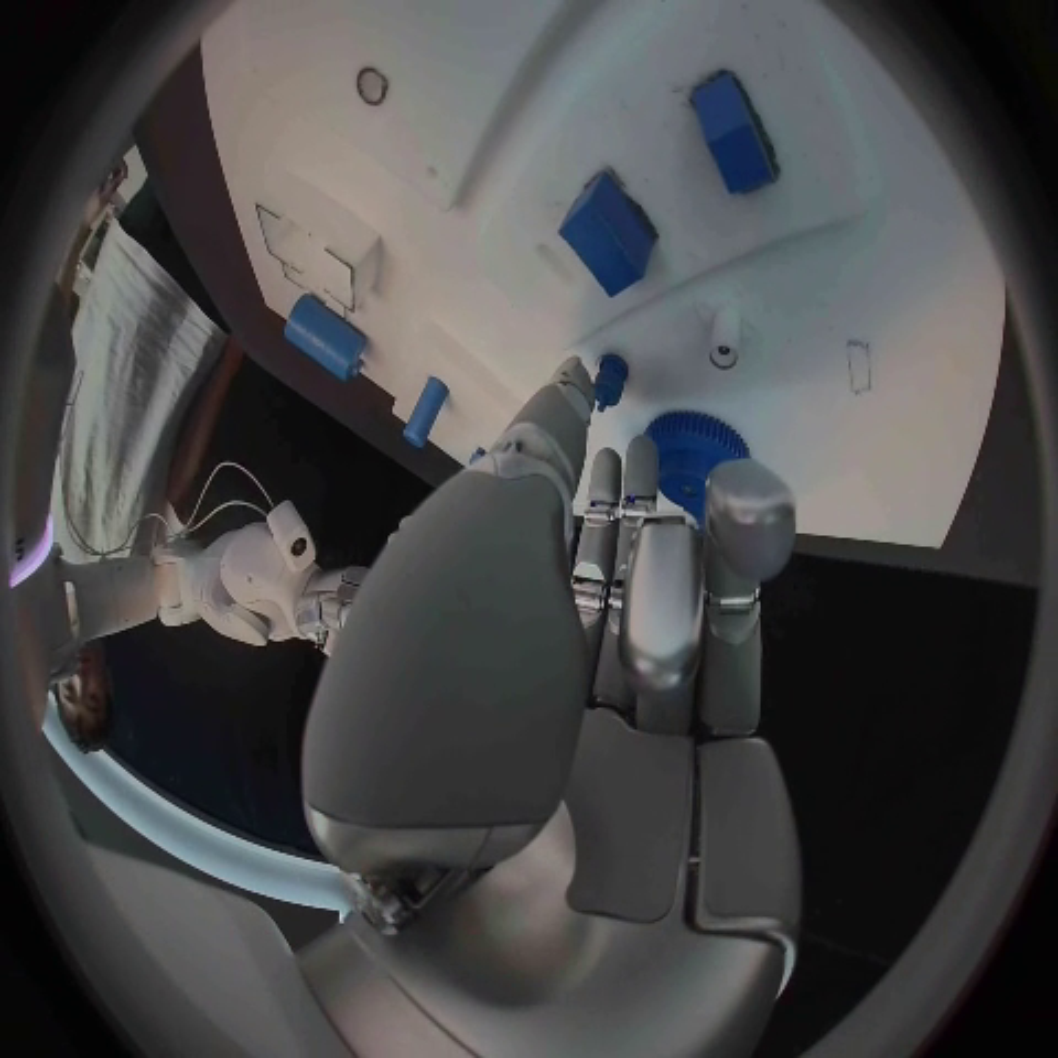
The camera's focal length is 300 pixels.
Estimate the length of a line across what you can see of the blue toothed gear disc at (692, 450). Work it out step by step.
Real size ≈ 4.4 cm
Edge pixels: (663, 493), (714, 418)
Apparent size = √((714 - 663)² + (493 - 418)²) = 91 px
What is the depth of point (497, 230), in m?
0.085
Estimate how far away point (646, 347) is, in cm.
11.1
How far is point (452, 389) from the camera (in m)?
0.192
